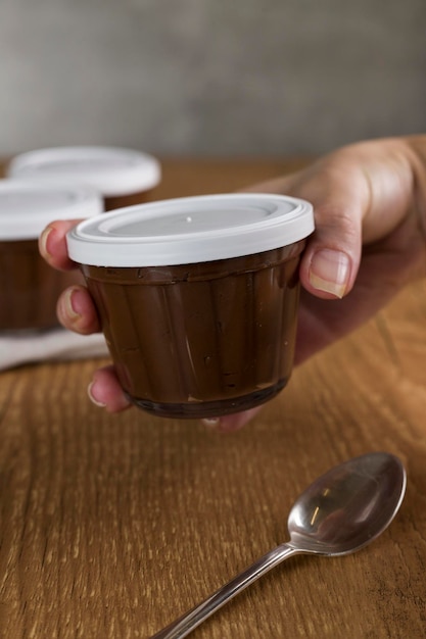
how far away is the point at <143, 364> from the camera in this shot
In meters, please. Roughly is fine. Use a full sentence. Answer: The point at <143, 364> is at a depth of 0.45 meters.
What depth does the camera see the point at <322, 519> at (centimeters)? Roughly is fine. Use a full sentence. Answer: In this image, the depth of the point at <322, 519> is roughly 45 centimeters.
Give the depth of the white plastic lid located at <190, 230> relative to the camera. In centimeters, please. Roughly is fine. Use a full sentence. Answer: The white plastic lid located at <190, 230> appears at a camera distance of 44 centimeters.
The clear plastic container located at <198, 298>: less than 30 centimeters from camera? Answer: Nope
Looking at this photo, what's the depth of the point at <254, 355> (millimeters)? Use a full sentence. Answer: The depth of the point at <254, 355> is 452 millimeters.
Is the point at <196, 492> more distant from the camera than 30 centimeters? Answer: Yep
